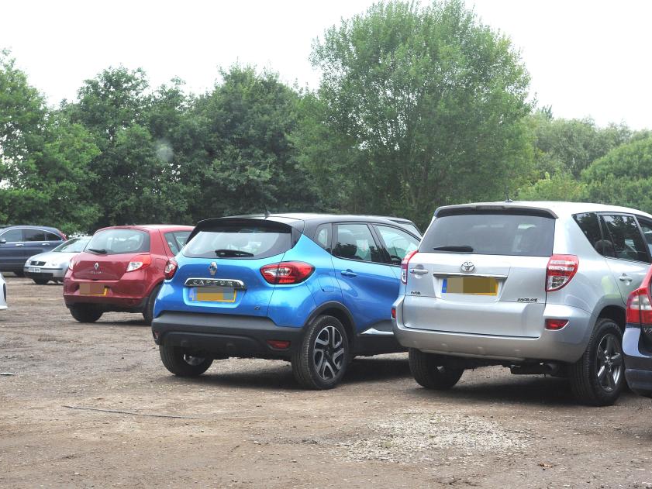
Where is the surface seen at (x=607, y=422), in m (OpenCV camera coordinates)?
(2.17, 1.37, 7.61)

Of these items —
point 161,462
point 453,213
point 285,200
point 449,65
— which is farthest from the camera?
point 285,200

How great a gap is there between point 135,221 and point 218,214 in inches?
187

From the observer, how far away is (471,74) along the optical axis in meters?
49.9

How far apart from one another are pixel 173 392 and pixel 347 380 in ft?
6.25

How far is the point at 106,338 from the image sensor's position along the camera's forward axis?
552 inches

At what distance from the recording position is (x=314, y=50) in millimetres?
51908

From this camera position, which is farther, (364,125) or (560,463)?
(364,125)

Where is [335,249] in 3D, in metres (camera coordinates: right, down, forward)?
(0.09, 0.05, 9.76)

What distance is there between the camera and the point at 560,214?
8.40m

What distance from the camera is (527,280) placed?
8.10 metres

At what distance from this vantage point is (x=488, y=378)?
10363 millimetres

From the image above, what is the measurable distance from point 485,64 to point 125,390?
44252 mm

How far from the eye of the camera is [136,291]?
15477mm

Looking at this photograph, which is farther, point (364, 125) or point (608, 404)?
point (364, 125)

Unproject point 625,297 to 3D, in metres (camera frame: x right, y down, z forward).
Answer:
(2.62, 0.46, 8.66)

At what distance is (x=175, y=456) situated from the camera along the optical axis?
6139mm

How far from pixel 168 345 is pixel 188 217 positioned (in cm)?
4785

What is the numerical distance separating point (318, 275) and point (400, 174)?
140 ft

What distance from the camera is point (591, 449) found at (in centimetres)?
651

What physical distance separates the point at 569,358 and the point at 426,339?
4.07 feet

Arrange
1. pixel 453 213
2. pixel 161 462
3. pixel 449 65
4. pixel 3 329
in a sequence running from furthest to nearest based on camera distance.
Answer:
pixel 449 65
pixel 3 329
pixel 453 213
pixel 161 462

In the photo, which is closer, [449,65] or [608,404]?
[608,404]
